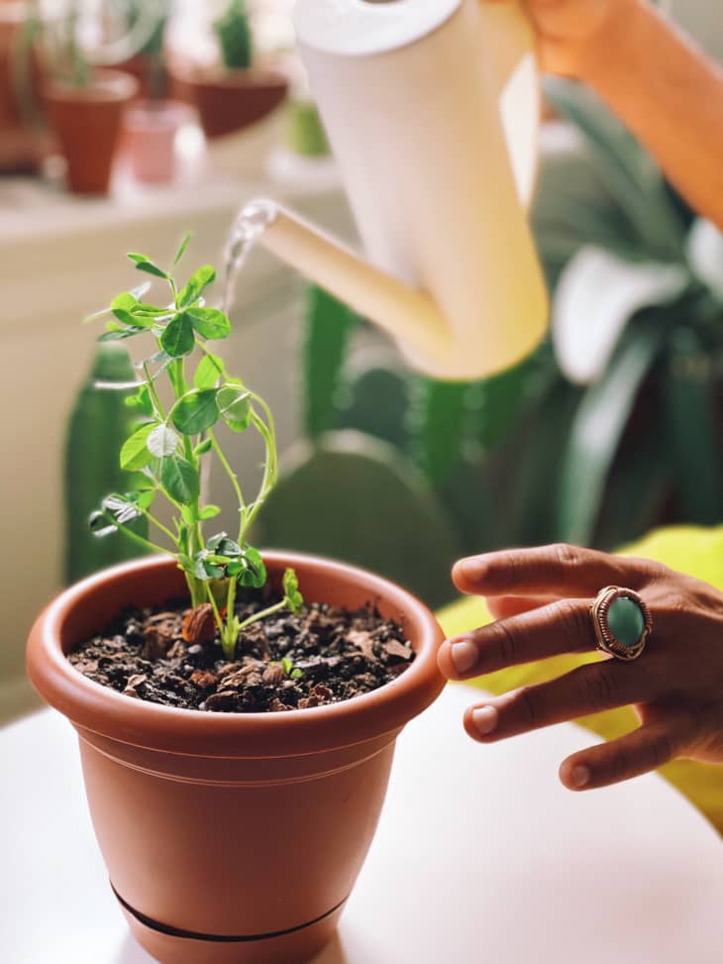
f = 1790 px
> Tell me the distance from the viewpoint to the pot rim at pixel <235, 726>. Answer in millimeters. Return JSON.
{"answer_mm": 591}
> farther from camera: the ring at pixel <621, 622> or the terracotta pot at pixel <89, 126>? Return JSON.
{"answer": "terracotta pot"}
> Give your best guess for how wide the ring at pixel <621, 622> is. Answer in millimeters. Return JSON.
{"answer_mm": 21}
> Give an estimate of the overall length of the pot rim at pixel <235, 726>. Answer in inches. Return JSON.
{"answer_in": 5.5}
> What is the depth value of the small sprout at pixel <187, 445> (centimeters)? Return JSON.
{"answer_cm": 64.1}
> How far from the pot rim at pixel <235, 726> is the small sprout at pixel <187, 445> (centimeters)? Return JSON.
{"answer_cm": 10.8}
